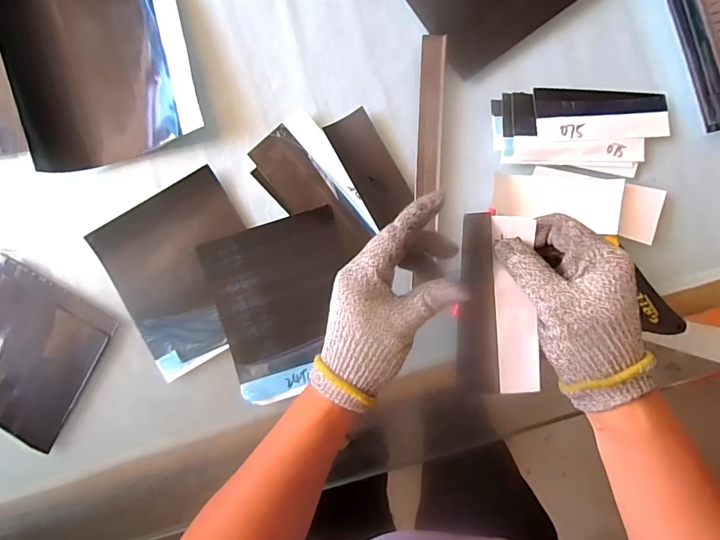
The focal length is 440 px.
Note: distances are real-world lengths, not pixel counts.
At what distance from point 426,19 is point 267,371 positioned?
1.412 feet

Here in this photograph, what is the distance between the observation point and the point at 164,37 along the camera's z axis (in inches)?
19.26

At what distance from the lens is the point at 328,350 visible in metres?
0.314

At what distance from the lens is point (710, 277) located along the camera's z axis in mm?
460

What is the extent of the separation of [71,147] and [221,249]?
18.6cm

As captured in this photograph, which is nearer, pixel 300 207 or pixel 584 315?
pixel 584 315

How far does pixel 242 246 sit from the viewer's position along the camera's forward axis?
49.3 centimetres

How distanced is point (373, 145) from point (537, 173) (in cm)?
17.9

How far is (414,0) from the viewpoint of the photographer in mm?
486

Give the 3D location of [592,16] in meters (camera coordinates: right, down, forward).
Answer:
(0.255, -0.278, 0.476)

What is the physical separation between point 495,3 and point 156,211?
0.441 m

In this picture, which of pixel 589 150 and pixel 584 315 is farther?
pixel 589 150

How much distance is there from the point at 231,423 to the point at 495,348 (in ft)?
1.050

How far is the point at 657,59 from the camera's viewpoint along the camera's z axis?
46.4 centimetres

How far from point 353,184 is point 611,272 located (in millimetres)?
285

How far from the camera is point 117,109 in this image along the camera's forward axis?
489 mm

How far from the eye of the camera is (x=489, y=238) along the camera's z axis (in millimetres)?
300

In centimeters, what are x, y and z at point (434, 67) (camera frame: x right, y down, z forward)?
(8.3, -22.5, 48.2)

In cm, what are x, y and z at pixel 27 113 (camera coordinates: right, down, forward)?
(-35.2, -16.5, 46.2)

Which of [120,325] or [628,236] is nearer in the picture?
[628,236]

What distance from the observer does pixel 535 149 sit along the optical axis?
465mm

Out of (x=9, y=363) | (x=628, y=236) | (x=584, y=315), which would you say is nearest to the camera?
(x=584, y=315)

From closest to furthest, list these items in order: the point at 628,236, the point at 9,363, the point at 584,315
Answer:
the point at 584,315 < the point at 628,236 < the point at 9,363
